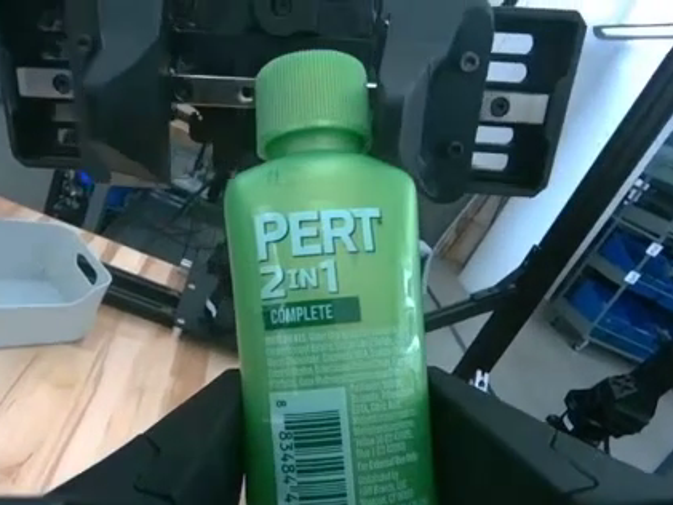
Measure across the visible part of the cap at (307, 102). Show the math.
Real span ≈ 2.1 cm
Opposite edges: (256, 108), (366, 96)
Apparent span = √((366 − 256)² + (108 − 96)²) = 111 px
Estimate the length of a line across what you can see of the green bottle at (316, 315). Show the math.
Real span ≈ 3.2 cm
Opposite edges: (237, 320), (420, 310)
Apparent span = √((420 − 237)² + (320 − 310)²) = 183 px
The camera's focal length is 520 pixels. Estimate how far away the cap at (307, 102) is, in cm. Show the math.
Distance = focal length × real span / apparent span = 520 × 2.1 / 111 = 9.8 cm
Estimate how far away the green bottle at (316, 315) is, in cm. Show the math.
Distance = focal length × real span / apparent span = 520 × 3.2 / 183 = 9.1 cm
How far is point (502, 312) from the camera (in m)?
0.70
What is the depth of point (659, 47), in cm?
342.2
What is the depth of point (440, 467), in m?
0.09
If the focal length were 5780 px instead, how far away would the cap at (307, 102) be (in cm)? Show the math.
Distance = focal length × real span / apparent span = 5780 × 2.1 / 111 = 109.4 cm
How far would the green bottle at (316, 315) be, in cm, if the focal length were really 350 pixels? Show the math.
Distance = focal length × real span / apparent span = 350 × 3.2 / 183 = 6.1 cm
